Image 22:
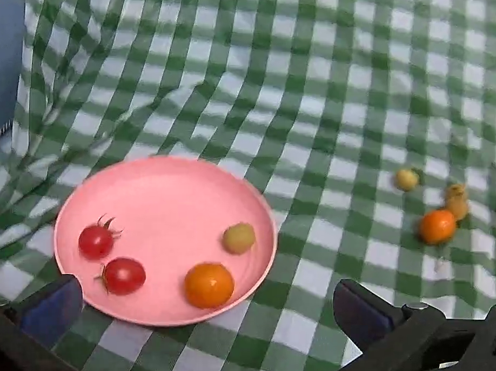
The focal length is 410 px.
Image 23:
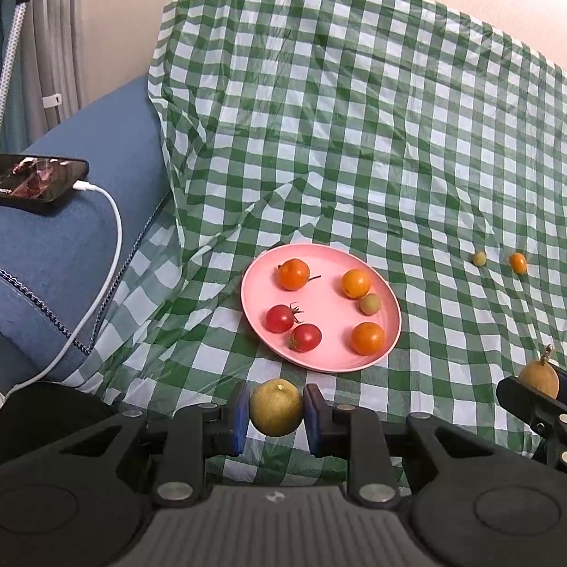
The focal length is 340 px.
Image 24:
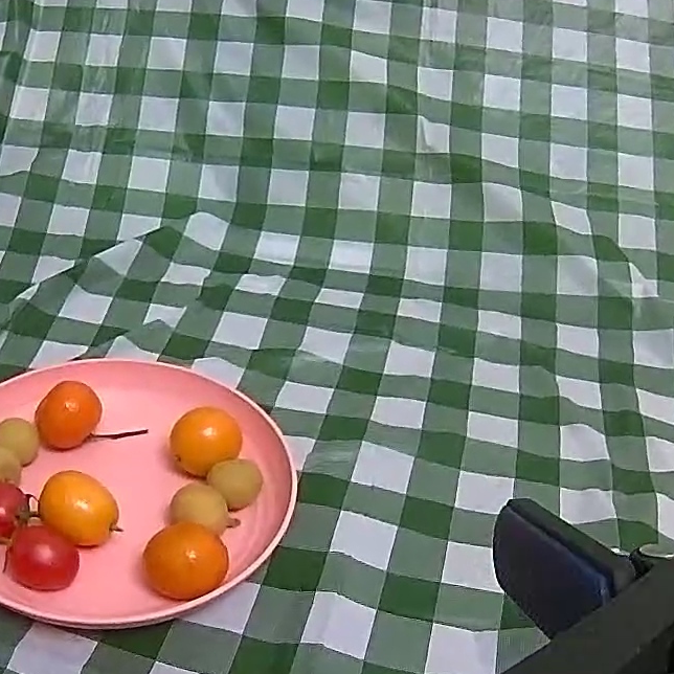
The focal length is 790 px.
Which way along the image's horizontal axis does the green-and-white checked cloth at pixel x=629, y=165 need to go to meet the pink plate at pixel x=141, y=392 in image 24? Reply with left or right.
left

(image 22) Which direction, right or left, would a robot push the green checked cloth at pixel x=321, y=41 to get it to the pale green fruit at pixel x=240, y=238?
left

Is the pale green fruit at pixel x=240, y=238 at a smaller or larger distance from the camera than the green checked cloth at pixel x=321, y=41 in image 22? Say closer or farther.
closer

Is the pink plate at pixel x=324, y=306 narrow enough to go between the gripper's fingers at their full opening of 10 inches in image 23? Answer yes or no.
yes

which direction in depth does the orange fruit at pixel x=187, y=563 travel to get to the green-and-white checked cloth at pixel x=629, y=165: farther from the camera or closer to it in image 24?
farther

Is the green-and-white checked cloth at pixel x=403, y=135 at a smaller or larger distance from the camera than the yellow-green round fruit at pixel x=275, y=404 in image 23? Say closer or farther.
farther

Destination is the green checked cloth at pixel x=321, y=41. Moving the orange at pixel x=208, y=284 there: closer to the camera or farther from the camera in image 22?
farther

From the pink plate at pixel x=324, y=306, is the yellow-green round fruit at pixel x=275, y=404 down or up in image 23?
down

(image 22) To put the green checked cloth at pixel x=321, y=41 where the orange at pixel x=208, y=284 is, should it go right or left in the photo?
left

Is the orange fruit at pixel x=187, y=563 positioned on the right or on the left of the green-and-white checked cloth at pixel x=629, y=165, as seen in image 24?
left

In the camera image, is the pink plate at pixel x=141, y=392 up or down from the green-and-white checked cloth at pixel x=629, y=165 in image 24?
down

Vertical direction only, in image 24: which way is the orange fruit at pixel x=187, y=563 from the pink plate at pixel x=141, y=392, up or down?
down

